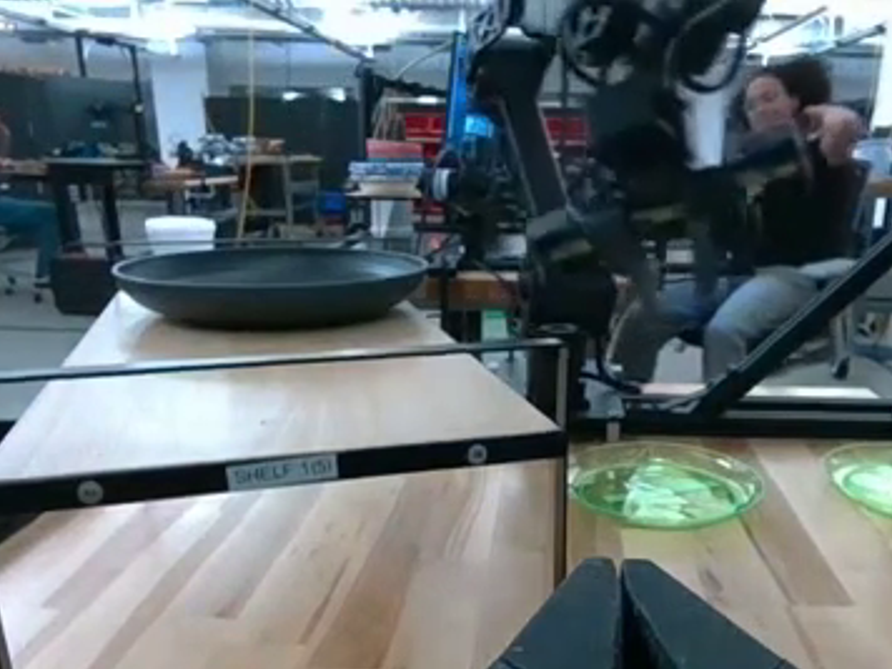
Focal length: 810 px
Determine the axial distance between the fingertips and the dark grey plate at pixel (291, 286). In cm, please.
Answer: 33 cm
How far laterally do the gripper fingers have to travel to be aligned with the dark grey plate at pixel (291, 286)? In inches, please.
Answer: 6 in to the left
